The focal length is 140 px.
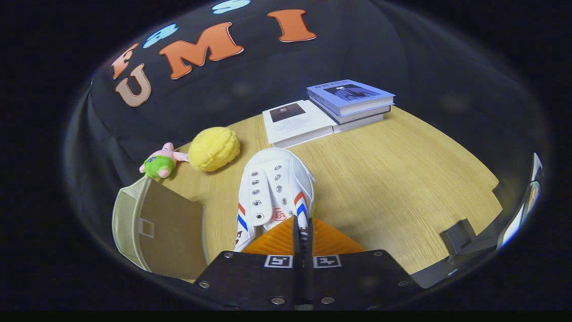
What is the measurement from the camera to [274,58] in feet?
1.373

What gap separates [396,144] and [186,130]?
2.502 ft

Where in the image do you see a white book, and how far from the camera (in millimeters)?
[294, 122], 332 millimeters

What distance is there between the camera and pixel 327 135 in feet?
0.956

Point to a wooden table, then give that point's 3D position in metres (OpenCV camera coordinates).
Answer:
(406, 175), at (0.198, 0.030, 0.170)

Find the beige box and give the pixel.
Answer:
(157, 229)

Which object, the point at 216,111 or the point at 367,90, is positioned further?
the point at 216,111

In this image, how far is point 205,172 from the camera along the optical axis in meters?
0.347

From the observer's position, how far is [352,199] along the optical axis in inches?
7.33

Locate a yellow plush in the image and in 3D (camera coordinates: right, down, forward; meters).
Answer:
(213, 148), at (-0.164, -0.025, 0.287)

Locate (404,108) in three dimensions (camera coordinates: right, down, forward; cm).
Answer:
(74.7, -32.2, 60.9)

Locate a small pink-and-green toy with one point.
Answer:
(160,164)

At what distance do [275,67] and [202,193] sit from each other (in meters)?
0.481

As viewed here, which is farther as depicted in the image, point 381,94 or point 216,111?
point 216,111

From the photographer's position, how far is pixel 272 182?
13.9 cm

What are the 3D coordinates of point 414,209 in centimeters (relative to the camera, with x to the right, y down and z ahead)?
(18.1, 7.7, 13.4)

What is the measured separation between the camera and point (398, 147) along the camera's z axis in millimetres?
209

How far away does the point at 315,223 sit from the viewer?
0.378ft

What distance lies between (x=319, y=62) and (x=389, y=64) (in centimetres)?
39.1

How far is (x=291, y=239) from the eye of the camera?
0.303 ft

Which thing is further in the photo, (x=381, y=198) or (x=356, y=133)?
(x=356, y=133)

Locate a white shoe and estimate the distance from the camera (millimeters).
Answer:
(274, 191), 134 millimeters

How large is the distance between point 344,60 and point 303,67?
186 millimetres
